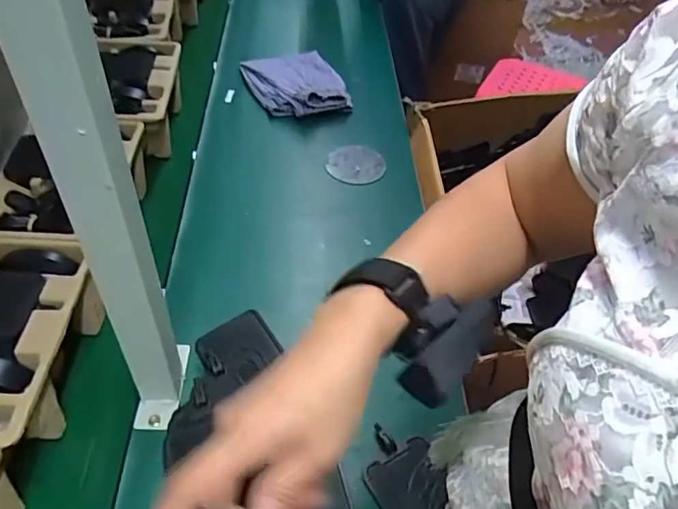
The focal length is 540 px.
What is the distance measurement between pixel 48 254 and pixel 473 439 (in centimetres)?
45.6

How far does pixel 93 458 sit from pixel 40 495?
58mm

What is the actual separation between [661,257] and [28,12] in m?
0.31

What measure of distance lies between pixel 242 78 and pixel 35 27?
2.507ft

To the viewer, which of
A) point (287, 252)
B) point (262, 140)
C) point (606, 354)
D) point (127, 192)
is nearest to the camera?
point (606, 354)

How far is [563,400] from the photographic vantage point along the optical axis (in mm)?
218

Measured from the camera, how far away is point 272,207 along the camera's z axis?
77.0cm

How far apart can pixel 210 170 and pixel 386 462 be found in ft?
1.65

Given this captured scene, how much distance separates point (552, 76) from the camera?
1578 millimetres

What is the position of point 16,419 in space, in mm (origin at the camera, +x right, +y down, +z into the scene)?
(-259, 133, 437)

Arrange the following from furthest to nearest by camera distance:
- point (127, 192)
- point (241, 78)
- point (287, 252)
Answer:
point (241, 78)
point (287, 252)
point (127, 192)

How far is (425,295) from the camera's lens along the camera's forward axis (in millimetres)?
317

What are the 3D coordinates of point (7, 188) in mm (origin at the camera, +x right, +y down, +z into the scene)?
(-384, -76, 630)

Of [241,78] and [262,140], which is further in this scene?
[241,78]

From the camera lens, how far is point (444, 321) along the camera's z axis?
0.30 meters

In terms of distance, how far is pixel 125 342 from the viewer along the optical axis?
0.48 metres

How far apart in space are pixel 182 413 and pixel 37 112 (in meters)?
0.34

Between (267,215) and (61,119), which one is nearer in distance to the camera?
(61,119)

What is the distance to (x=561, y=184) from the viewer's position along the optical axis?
31.8 cm

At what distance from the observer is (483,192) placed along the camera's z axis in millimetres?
378

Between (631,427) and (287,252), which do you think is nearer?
(631,427)

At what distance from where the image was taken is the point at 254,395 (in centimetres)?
28.3

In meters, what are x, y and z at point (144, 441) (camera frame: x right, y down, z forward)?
(-0.192, 0.185, 0.537)
